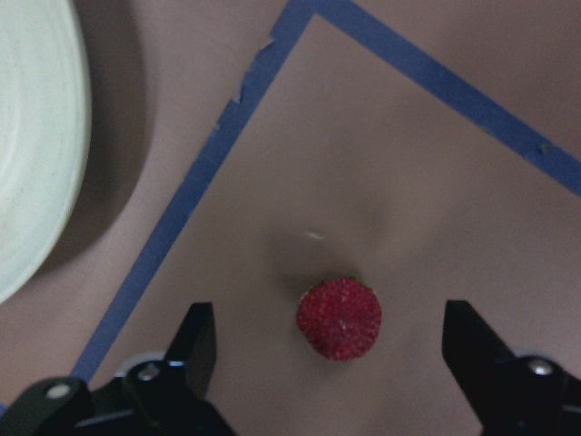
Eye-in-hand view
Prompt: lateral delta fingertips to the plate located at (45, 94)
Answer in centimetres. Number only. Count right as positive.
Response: -9.9

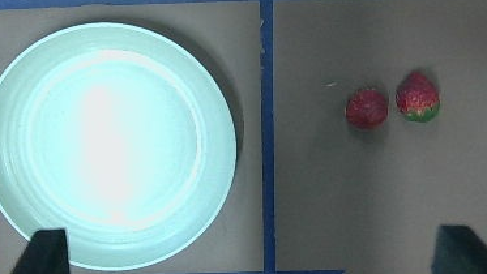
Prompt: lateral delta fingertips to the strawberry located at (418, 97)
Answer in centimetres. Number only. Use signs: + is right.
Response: +13.9

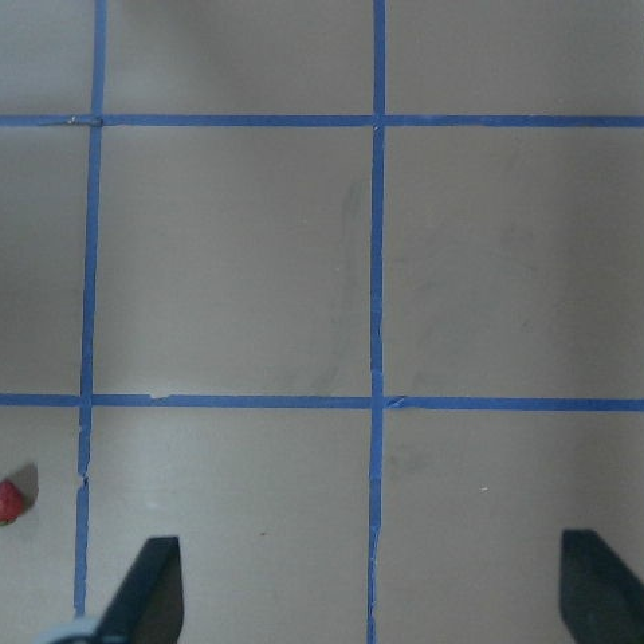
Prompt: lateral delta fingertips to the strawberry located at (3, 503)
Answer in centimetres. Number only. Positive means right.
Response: -26.6

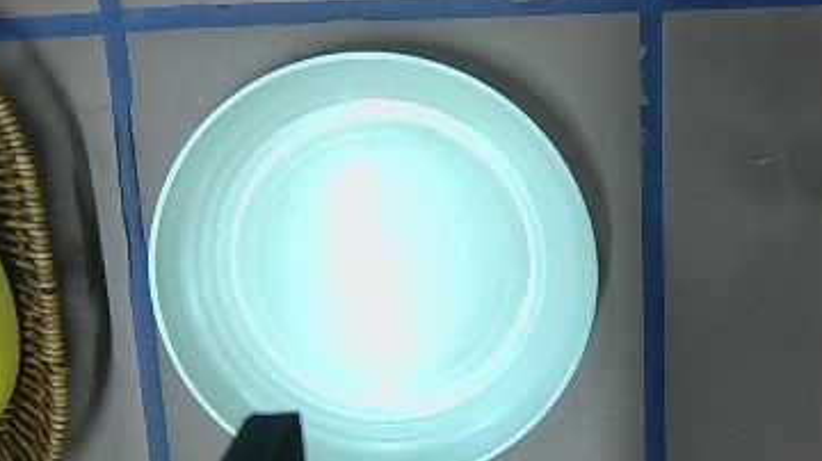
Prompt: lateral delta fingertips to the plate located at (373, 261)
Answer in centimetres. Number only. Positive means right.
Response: -9.7

